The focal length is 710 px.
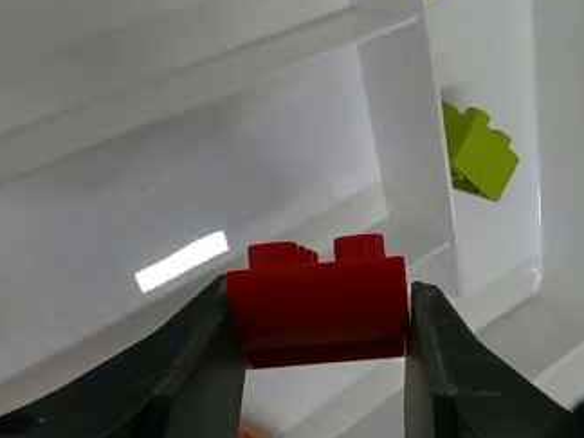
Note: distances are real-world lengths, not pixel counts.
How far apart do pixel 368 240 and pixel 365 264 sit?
0.01 m

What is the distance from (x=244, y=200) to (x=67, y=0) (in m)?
0.08

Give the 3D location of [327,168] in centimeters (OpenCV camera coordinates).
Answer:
(1.3, -1.8, 24.8)

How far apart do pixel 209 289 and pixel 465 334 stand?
5.2cm

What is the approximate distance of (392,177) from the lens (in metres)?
0.26

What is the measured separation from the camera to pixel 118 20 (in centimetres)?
19.4

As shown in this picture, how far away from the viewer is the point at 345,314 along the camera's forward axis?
0.13 meters

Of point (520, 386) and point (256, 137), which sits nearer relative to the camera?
point (520, 386)

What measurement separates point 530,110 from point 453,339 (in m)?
0.23

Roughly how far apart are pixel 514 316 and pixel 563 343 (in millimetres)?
32

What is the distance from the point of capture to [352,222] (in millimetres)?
260

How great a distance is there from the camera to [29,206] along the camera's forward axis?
0.19 meters

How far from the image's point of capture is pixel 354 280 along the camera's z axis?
0.13 metres

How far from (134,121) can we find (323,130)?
78mm

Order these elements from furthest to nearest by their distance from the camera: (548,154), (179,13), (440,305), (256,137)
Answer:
(548,154) > (256,137) > (179,13) > (440,305)

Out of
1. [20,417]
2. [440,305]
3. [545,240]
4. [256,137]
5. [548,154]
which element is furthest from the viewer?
[545,240]

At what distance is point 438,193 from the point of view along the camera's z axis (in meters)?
0.24

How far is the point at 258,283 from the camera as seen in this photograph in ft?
0.42

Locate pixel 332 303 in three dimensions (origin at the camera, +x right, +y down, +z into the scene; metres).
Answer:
(0.007, 0.015, 0.127)

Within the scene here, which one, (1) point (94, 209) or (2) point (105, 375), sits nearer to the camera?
(2) point (105, 375)

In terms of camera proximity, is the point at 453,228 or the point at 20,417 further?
the point at 453,228

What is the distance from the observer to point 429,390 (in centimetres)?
8.8

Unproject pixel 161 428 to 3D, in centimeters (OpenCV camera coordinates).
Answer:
(-1.5, 2.5, 8.5)
